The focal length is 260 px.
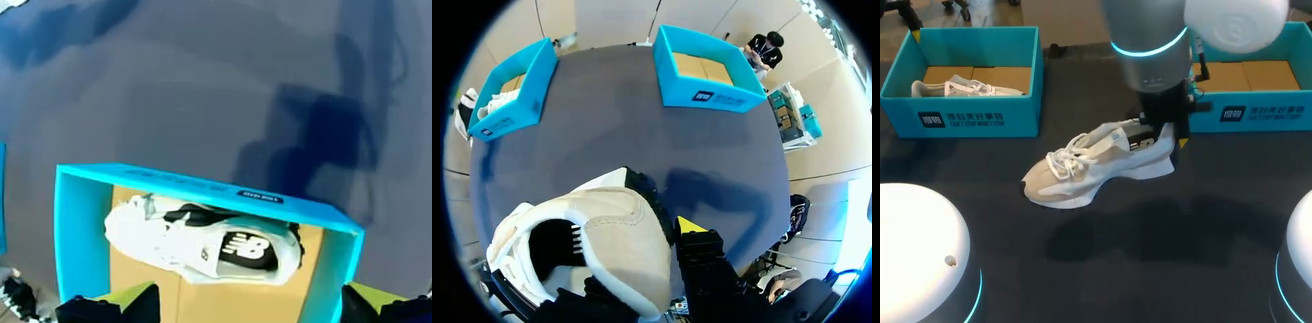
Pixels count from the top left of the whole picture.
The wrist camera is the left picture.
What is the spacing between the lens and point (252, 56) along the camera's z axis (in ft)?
1.26

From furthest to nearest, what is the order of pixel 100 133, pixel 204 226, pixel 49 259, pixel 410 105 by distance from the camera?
pixel 49 259 → pixel 100 133 → pixel 410 105 → pixel 204 226

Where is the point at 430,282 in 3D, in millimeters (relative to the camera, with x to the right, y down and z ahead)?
(377, 209, 303)

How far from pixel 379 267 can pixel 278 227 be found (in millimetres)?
209

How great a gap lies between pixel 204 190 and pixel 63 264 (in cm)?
23.9

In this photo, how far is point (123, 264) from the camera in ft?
1.39

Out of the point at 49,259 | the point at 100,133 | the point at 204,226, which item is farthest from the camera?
the point at 49,259

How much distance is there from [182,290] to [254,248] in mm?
168

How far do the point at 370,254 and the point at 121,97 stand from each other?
49.6 centimetres

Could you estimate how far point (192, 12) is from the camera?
0.41 metres

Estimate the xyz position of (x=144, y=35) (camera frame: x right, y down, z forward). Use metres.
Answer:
(-0.138, -0.234, 0.428)

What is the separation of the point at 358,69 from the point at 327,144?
136 millimetres

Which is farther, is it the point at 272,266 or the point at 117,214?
the point at 117,214

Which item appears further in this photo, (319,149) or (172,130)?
(172,130)

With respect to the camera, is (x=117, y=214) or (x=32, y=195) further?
(x=32, y=195)

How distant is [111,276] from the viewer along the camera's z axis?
1.410 ft

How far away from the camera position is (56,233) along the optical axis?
299 millimetres

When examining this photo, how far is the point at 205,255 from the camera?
0.28m

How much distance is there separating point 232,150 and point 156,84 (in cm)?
17.3

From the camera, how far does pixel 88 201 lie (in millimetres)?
363

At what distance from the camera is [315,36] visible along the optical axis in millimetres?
362

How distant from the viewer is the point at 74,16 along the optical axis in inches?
18.82

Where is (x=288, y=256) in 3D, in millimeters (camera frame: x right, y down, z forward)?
(78, 104, 261)
